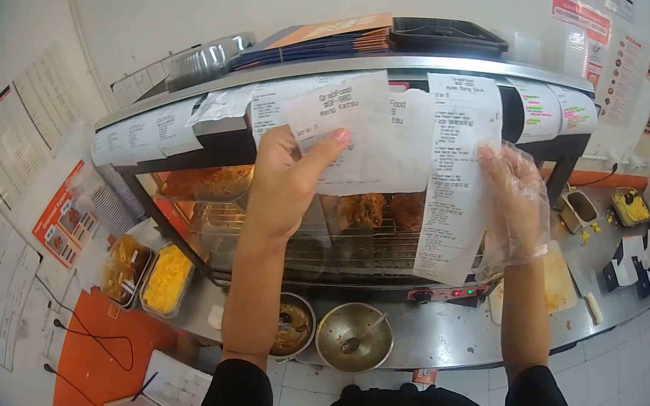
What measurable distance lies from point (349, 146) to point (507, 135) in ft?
0.641

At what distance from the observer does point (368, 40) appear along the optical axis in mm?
270

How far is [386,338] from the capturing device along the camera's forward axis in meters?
0.638

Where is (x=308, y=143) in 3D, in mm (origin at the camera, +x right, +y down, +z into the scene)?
(-13, -47, 206)

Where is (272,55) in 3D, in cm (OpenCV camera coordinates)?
(-7.1, -19.3, 30.2)

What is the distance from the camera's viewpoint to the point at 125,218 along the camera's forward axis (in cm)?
98.5

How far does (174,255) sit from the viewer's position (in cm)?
86.7

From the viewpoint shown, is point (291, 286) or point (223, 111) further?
point (291, 286)

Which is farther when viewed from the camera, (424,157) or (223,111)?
(223,111)

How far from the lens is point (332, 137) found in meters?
0.199

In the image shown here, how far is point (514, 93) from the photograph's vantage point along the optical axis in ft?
0.731

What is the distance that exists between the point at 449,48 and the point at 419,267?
0.298 m

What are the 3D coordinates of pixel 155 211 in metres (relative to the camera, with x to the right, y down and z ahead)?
(-0.406, 0.023, 0.536)

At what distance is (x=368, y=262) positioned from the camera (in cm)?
67.6

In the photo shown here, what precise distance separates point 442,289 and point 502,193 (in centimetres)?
50.9

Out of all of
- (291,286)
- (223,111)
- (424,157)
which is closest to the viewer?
(424,157)

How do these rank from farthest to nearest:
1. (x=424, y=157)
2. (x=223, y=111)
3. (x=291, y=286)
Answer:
(x=291, y=286) → (x=223, y=111) → (x=424, y=157)

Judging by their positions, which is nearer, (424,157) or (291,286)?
(424,157)

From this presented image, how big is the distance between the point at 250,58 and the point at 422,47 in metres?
0.230

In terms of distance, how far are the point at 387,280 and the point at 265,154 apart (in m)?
0.547

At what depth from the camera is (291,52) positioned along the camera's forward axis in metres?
0.297

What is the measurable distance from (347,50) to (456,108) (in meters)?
0.151

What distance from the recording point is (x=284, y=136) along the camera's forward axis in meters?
0.196
